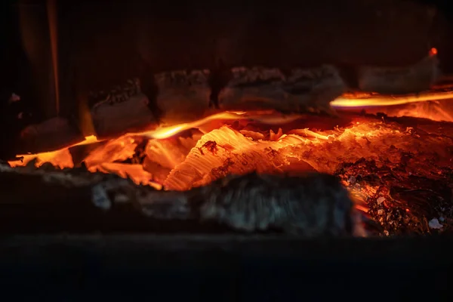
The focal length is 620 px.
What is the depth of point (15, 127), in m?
0.646
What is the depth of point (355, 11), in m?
0.606
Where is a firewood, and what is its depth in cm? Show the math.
Position in the image: (262, 204)
Edges: (137, 199), (351, 207)
Apparent span = sqrt((351 - 137)^2 + (207 - 199)^2) = 214 px
Real span ≈ 17.0 cm
Distance = focal length * real span / apparent span = 620 * 17.0 / 214 = 49.3 cm
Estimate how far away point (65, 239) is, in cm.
47.6
